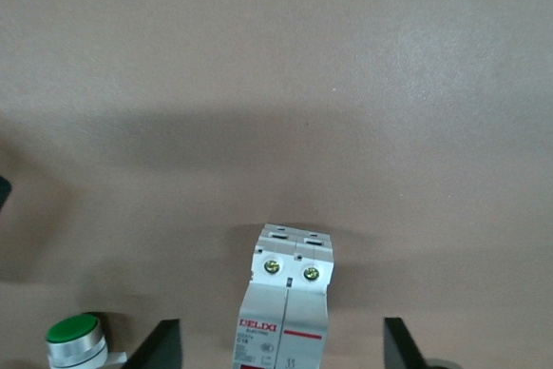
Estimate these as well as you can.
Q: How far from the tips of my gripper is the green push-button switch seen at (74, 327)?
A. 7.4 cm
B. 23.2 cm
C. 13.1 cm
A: C
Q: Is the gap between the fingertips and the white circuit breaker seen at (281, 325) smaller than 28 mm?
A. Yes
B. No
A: A
